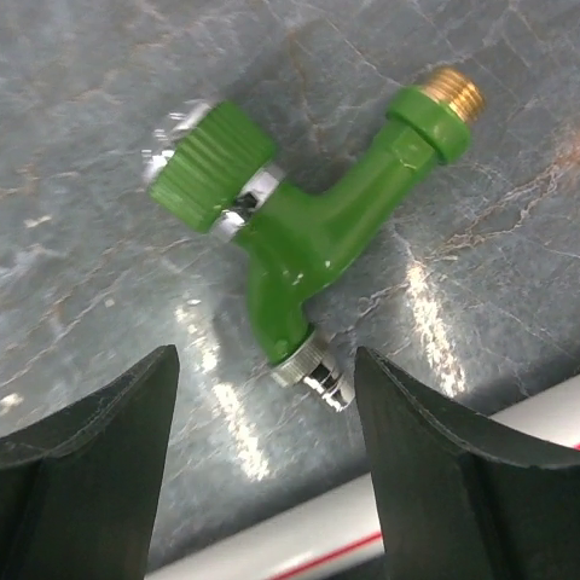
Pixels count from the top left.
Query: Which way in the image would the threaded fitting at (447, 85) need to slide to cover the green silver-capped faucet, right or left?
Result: left
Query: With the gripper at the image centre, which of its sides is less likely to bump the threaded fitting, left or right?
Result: left
